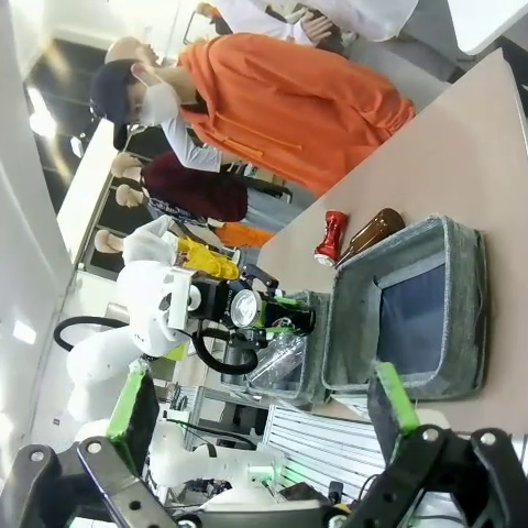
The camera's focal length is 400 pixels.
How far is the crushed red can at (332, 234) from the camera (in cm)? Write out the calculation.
Real size ~ 12.9 cm
Edge pixels: (323, 264), (339, 212)
Size in pixels = sqrt((339 - 323)**2 + (264 - 212)**2) = 54 px
Depth = focal length * real size / size in pixels = 400 * 12.9 / 54 = 95.6 cm
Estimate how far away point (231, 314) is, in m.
0.617
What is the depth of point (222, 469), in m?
1.145
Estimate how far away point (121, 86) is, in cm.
84.6
